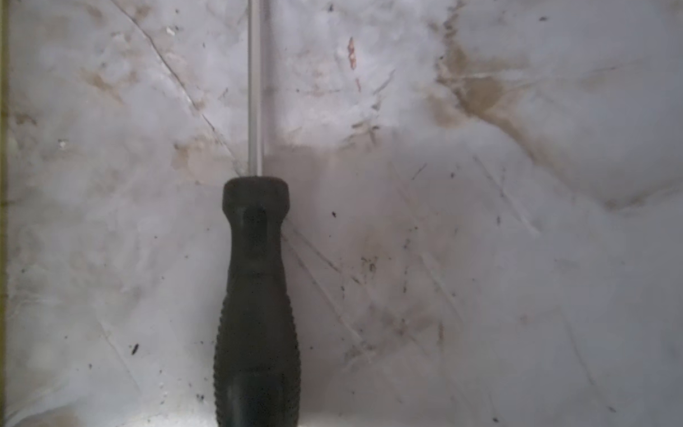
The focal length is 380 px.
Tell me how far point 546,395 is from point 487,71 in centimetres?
9.6

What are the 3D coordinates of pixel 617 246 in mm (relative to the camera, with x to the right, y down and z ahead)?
(82, 10, 131)

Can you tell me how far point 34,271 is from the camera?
0.12 meters

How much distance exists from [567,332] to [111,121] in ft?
0.53

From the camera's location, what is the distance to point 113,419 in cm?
11.6

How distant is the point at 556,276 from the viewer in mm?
129

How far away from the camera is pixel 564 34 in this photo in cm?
13.3

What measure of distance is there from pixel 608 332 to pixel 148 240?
149mm

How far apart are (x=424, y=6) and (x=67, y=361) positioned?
0.16 m

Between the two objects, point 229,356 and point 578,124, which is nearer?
point 229,356

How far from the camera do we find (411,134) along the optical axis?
5.05 inches

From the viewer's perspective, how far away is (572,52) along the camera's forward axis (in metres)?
0.13

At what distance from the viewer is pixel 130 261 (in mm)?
119

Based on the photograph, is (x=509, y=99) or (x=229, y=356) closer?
(x=229, y=356)

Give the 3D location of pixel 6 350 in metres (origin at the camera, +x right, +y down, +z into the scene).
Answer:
(-0.121, 0.046, 0.114)

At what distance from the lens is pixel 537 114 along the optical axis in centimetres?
13.1

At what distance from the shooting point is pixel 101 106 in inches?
4.77

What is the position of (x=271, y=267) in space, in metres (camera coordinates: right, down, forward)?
(-0.021, 0.015, 0.106)

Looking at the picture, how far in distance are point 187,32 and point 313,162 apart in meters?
0.06

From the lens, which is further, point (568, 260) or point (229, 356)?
point (568, 260)

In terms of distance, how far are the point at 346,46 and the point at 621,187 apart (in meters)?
0.09
